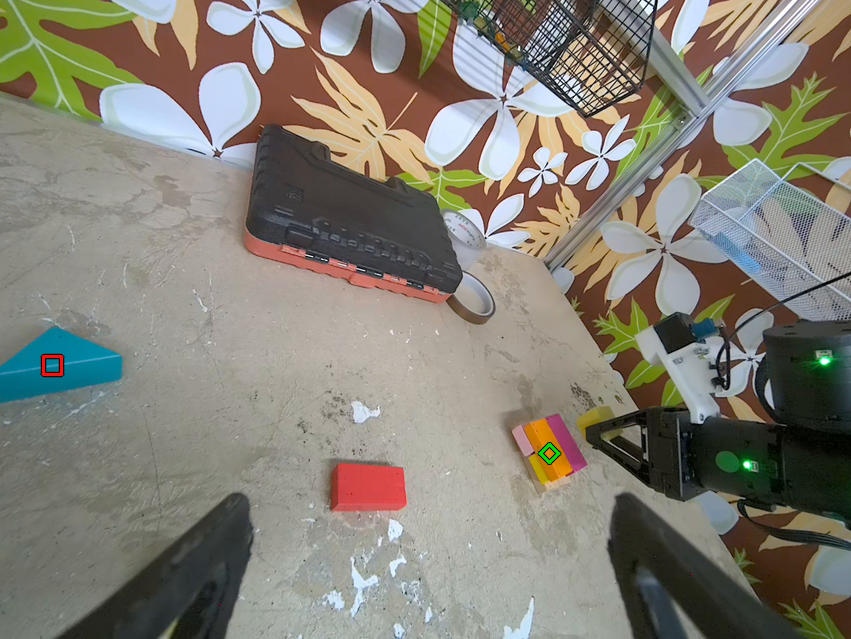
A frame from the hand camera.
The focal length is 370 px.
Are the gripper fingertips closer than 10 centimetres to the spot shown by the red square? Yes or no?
no
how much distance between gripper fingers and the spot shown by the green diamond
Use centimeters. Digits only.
33.8
